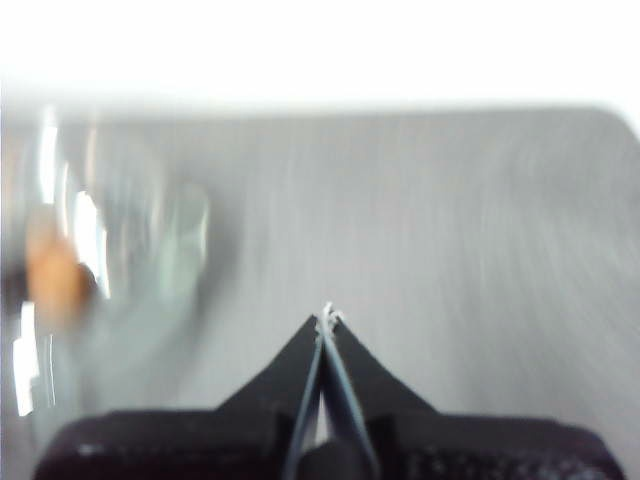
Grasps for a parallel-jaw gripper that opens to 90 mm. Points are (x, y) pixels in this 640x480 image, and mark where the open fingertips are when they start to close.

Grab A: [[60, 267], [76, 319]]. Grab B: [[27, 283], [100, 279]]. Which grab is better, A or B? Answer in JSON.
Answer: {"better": "B", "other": "finger_hits_object"}

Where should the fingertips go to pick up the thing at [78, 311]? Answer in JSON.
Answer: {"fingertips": [[25, 285], [107, 249]]}

